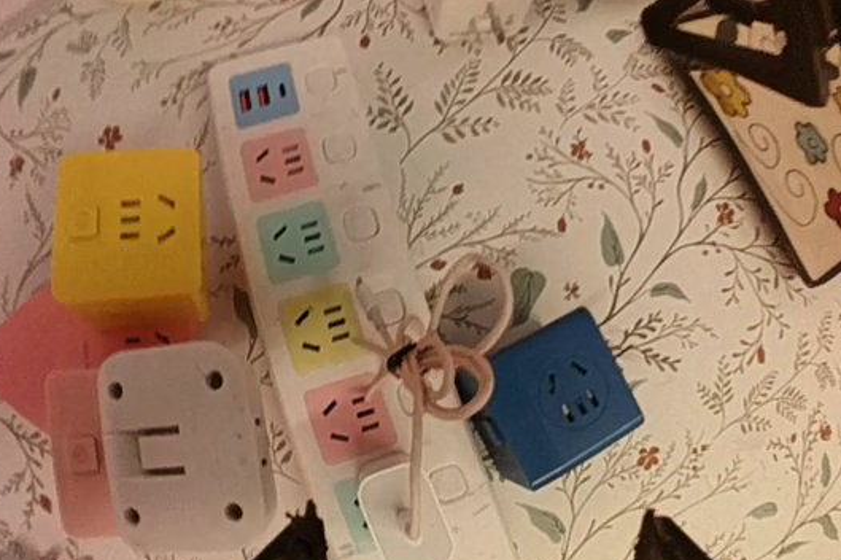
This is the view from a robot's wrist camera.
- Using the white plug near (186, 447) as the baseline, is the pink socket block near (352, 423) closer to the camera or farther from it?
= farther
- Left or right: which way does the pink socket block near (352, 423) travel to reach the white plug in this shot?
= left
